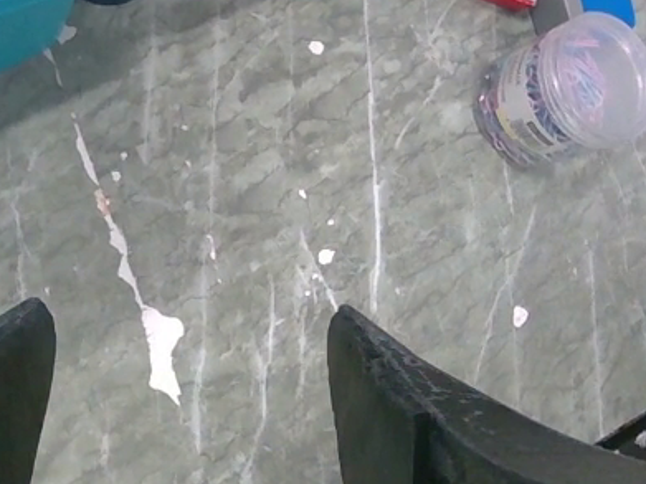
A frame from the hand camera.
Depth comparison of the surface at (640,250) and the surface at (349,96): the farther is the surface at (640,250).
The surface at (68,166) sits 26 cm from the camera.
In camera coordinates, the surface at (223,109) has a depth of 30 cm.
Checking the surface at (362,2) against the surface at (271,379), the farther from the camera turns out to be the surface at (362,2).
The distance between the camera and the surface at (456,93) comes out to 36 cm.
